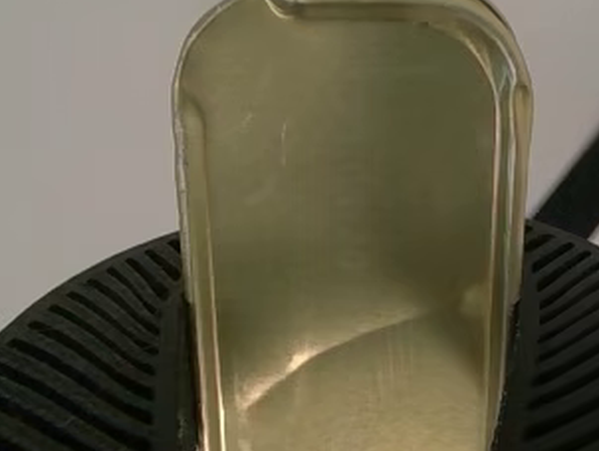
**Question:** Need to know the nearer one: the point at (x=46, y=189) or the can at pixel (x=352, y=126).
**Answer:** That would be the can at pixel (x=352, y=126).

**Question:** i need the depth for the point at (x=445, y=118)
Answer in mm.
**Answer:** The depth is 98 mm.

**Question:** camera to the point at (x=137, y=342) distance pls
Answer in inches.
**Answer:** I'd estimate 3.9 in.

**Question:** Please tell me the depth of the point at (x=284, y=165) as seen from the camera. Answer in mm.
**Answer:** That's 102 mm.

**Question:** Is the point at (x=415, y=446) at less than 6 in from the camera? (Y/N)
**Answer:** Y

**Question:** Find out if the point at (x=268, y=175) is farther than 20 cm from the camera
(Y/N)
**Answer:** N

